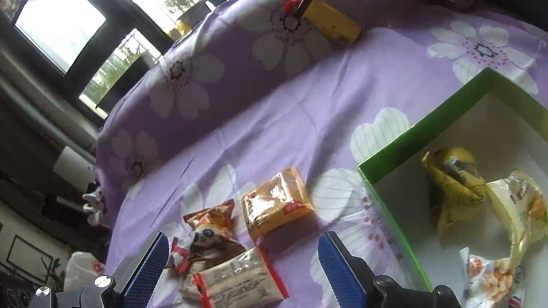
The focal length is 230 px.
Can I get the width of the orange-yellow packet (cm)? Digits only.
8.2

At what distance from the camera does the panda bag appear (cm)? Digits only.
28.7

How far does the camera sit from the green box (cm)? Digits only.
16.5

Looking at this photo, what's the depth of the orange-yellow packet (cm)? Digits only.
26.8

